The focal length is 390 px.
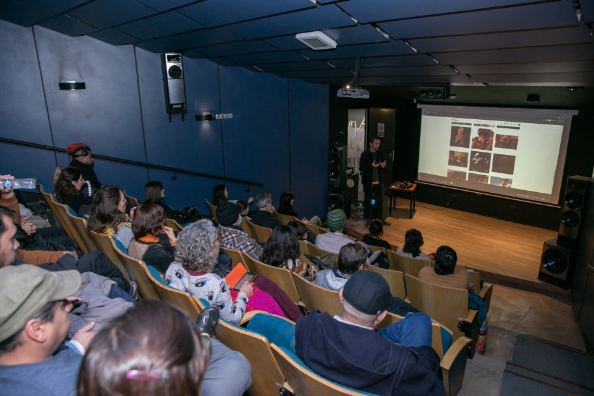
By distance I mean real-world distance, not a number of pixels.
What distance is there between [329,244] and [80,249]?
273 centimetres

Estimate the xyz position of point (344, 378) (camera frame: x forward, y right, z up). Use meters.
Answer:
(1.63, 0.20, -0.75)

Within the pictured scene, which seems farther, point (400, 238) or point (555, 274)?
point (400, 238)

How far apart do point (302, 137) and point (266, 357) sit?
734cm

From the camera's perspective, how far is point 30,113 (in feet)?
16.0

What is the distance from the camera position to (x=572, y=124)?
26.1 feet

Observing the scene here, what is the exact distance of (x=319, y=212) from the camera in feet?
31.9

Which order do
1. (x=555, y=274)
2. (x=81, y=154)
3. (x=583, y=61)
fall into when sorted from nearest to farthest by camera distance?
(x=583, y=61), (x=81, y=154), (x=555, y=274)

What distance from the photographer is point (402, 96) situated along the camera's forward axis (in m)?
9.26

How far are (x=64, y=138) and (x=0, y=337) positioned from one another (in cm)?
479

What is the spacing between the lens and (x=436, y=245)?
795 centimetres

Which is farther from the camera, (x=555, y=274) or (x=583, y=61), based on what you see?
(x=555, y=274)

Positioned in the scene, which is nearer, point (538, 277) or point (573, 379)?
point (573, 379)

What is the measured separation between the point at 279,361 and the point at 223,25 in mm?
3318

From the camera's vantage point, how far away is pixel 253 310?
2.33 m

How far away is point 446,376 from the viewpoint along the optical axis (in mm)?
2385

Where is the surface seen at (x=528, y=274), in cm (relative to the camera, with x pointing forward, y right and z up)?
(654, 388, -128)

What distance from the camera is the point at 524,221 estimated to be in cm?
901

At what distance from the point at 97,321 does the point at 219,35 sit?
3566 mm

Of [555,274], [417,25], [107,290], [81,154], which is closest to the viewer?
[107,290]

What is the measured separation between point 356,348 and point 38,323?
3.73 ft

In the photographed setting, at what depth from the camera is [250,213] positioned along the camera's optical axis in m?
5.96

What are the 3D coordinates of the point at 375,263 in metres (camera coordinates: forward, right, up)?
(4.31, 0.87, -0.72)
